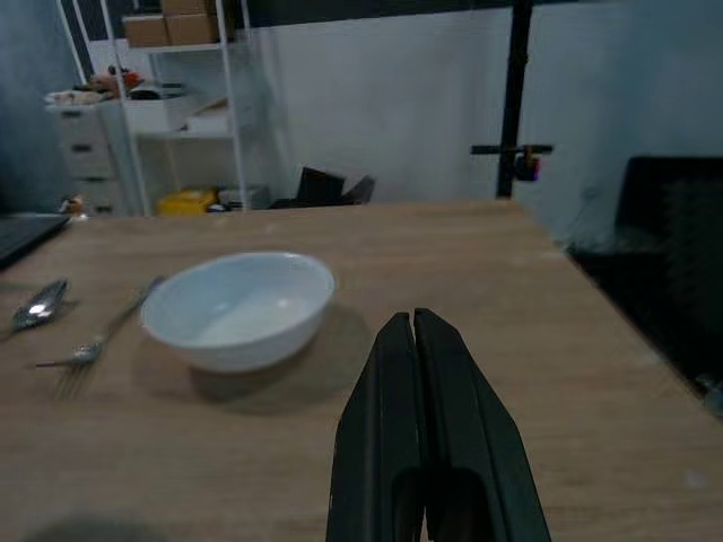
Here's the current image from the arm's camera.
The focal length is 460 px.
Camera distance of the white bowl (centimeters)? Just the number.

42

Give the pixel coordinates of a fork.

x=96, y=344

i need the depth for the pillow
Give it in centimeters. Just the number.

not in the image

